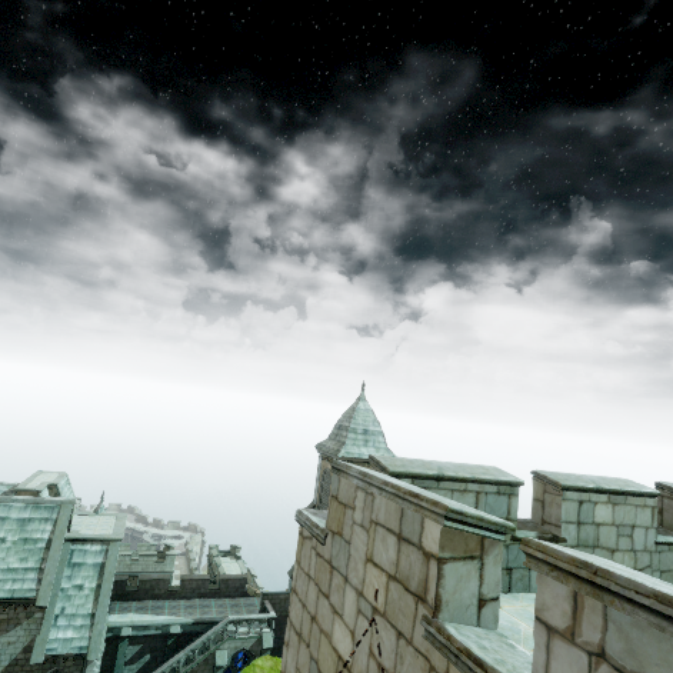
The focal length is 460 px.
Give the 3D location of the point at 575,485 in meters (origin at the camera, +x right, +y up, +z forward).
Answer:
(3.94, -2.48, 7.56)

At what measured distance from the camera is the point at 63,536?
29862 millimetres

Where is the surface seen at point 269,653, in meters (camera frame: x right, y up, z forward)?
(-4.89, -23.26, 33.36)

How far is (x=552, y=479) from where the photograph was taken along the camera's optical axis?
25.1 feet

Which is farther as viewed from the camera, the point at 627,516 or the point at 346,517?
the point at 627,516

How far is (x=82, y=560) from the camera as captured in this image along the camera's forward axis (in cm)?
3086

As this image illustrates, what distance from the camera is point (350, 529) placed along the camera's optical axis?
4.92 metres

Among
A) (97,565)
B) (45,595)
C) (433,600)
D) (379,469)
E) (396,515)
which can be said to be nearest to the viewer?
(433,600)

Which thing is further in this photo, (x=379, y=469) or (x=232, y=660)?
(x=232, y=660)

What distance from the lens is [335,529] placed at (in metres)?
5.28

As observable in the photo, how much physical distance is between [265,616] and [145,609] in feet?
31.2

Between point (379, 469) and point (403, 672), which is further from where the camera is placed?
point (379, 469)

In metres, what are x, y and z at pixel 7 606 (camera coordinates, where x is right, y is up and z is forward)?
(-19.90, -16.47, 27.69)

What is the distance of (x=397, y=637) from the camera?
12.5ft

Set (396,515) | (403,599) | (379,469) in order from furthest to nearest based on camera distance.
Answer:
1. (379,469)
2. (396,515)
3. (403,599)

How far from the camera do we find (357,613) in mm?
4479

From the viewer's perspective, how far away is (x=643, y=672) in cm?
206

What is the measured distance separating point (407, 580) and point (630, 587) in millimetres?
2026

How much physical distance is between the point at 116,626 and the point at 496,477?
35.8m

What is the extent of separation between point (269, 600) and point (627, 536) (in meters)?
35.3

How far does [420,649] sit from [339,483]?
2107mm

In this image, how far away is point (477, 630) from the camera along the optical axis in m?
3.47

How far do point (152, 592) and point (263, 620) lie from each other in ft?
32.3
